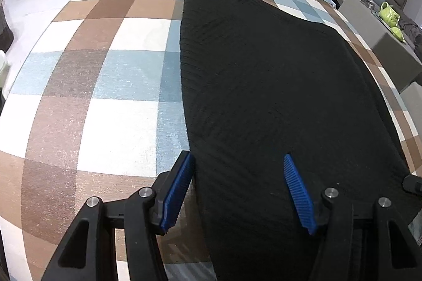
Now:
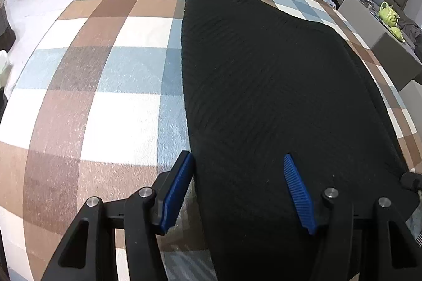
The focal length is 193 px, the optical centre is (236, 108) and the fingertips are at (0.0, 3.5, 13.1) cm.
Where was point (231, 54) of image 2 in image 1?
[232, 58]
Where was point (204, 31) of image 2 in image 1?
[204, 33]
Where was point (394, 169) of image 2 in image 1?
[397, 172]
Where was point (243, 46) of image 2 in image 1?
[244, 50]
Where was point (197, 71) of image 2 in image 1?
[198, 75]
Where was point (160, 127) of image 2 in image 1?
[158, 136]
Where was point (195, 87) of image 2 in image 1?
[196, 93]
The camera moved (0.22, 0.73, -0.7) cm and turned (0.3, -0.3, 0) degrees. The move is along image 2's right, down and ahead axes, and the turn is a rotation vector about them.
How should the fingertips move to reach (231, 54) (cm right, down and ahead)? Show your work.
Same point in image 1: (232, 58)
Lens distortion: small
Corrected for the turn = (232, 58) rotated by (-0.3, 0.3, 0) degrees = (233, 59)
Shift in y = 59 − 54 = 5 px, too small to triangulate
Depth ≈ 16.5 cm
Right of the camera = (x − centre x) × depth / focal length = (231 − 236) × 16.5 / 193 = -0.4 cm
Down from the camera = (y − centre y) × depth / focal length = (54 − 108) × 16.5 / 193 = -4.6 cm
Offset = (right, down, depth) − fingertips = (-0.4, -4.6, 16.5) − (0.0, 3.5, 13.1) = (-0.4, -8.1, 3.4) cm
Between the fingers? no
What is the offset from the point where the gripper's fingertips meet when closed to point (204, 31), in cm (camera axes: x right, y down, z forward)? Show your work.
Same point in image 1: (204, 33)
Lens distortion: small
Corrected for the turn = (204, 33) rotated by (-0.3, 0.3, 0) degrees = (205, 34)
Shift in y = 34 − 31 = 3 px, too small to triangulate
Depth ≈ 17.2 cm
Right of the camera ≈ -3.1 cm
Down from the camera ≈ -7.3 cm
Offset = (right, down, depth) − fingertips = (-3.1, -7.3, 17.2) − (0.0, 3.5, 13.1) = (-3.1, -10.8, 4.1) cm
Between the fingers? no
